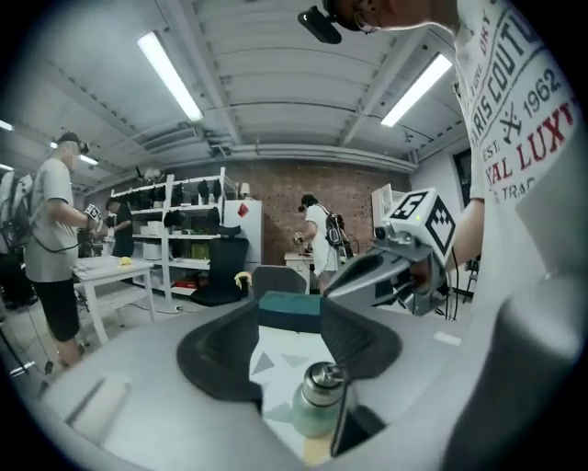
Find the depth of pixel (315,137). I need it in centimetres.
239.2 centimetres
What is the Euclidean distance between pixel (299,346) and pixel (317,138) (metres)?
3.069 metres
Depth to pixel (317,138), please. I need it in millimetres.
2417 millimetres
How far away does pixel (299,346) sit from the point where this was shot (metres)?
0.317 metres
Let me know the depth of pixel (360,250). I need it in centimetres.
257.3 centimetres
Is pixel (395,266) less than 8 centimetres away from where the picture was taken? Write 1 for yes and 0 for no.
0
